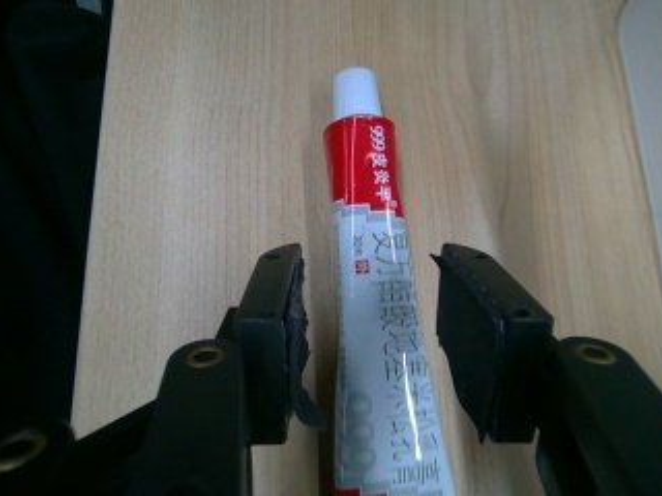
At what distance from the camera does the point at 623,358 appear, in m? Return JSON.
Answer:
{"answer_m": 0.064}
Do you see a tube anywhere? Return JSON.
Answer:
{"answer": true}
